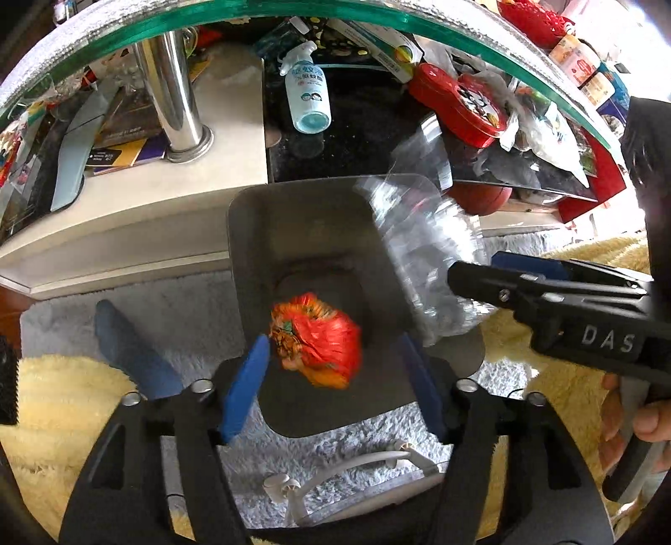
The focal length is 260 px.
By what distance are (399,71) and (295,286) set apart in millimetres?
331

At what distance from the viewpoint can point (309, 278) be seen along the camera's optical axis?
0.614ft

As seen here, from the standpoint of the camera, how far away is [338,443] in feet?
1.159

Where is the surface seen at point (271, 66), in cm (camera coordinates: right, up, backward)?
(-8.6, 27.1, -25.7)

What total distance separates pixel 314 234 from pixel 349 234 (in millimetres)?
28

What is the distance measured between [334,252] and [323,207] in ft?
0.127

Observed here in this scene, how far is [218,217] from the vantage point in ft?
0.777

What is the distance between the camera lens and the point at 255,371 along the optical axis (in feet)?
0.312

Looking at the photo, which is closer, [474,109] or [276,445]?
[474,109]

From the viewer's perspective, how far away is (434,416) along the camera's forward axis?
6.8 cm

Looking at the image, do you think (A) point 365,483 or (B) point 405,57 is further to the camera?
(A) point 365,483

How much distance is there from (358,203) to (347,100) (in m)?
0.163

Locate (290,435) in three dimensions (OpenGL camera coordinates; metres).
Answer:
(-0.032, -0.116, -0.152)

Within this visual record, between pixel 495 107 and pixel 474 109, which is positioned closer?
pixel 474 109

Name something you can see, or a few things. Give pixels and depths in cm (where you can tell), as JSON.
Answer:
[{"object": "grey bin", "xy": [251, 234], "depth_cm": 18.4}, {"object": "orange wrapper", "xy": [318, 340], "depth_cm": 14.4}, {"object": "glass tabletop", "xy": [125, 25]}]

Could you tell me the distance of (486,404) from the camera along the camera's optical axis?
6.2cm

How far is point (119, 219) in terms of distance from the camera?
0.179 m

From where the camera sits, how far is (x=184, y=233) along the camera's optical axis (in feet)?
0.823
